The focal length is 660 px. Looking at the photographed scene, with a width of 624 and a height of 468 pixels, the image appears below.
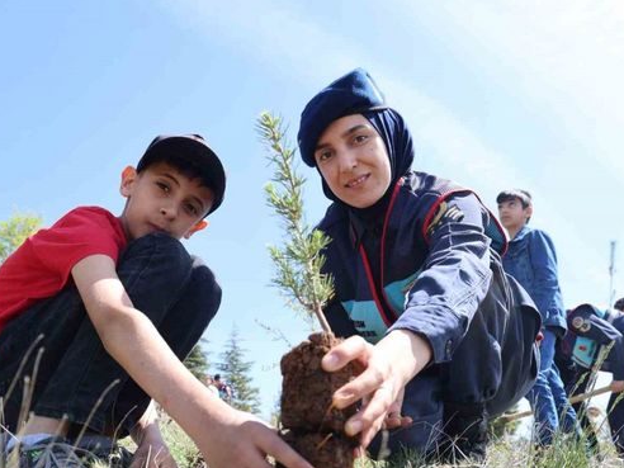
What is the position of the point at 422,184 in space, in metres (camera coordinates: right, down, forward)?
(0.45, -0.20, 2.67)

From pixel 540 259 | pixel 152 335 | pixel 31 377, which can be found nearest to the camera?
pixel 152 335

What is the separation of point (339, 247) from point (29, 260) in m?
1.27

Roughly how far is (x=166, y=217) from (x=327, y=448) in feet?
4.46

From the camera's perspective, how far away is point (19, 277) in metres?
2.31

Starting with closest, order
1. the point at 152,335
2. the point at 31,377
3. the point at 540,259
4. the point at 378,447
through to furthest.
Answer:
the point at 152,335
the point at 31,377
the point at 378,447
the point at 540,259

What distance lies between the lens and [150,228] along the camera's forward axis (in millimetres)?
2496

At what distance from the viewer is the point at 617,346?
604 cm

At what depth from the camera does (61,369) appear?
198 centimetres

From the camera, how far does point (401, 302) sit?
2.58 m

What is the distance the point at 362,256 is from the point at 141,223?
2.97 ft

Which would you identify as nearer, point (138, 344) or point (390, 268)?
point (138, 344)

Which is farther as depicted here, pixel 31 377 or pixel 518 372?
pixel 518 372

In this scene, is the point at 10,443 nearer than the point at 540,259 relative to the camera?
Yes

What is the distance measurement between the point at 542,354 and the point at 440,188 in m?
2.86

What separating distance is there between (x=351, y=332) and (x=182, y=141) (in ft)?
3.60

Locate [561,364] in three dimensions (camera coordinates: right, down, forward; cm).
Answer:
(235, 123, 629)

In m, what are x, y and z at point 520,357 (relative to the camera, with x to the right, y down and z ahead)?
(0.84, 0.50, 2.68)

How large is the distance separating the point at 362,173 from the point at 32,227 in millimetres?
35539

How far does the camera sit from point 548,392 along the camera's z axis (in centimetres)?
448

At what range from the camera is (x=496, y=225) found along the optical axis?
2.60 meters

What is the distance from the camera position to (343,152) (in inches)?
99.9

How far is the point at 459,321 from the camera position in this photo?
1818 millimetres
